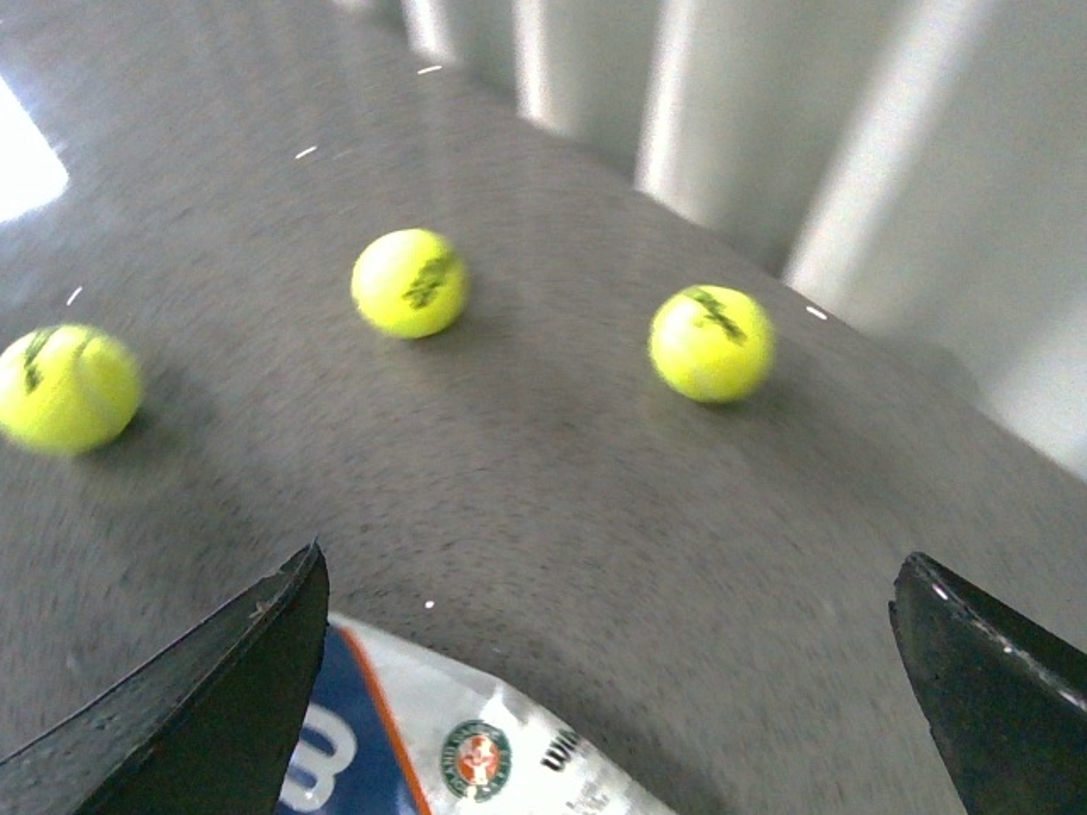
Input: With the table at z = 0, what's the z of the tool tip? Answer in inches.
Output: 9.7 inches
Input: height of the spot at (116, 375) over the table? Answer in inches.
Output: 1.8 inches
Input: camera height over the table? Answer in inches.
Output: 13.5 inches
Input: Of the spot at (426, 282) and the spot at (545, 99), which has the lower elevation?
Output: the spot at (545, 99)
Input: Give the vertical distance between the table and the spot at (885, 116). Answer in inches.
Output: 5.4 inches
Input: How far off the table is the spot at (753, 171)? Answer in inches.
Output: 1.5 inches
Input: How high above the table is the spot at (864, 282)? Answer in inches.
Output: 0.9 inches
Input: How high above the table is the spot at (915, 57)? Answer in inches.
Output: 6.8 inches
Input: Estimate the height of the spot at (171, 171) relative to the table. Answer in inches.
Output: 0.0 inches
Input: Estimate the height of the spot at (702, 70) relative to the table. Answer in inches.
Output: 4.4 inches
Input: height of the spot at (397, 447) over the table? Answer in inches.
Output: 0.0 inches
